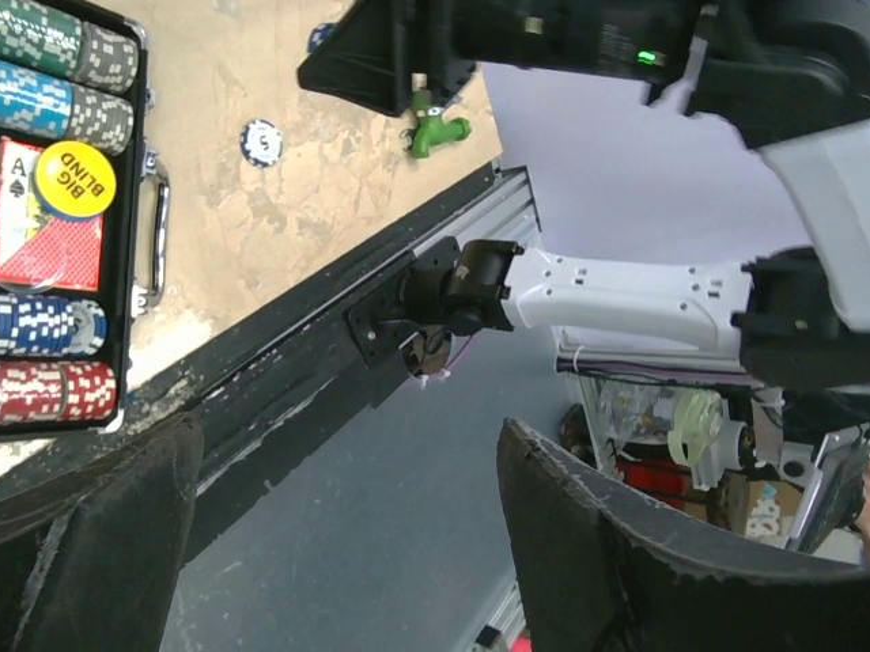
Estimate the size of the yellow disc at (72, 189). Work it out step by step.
True size ≈ 5.0 cm
Opposite edges: (66, 217), (84, 144)
Apparent size = √((84 - 66)² + (217 - 144)²) = 75 px
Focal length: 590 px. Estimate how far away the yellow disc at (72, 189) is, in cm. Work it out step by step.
Depth = focal length · true size / apparent size = 590 · 5.0 / 75 = 39.3 cm
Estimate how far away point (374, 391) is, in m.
0.635
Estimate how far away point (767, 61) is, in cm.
24.1
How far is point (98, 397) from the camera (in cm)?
39.5
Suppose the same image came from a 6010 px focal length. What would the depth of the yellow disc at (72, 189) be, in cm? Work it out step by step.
Depth = focal length · true size / apparent size = 6010 · 5.0 / 75 = 400.7 cm
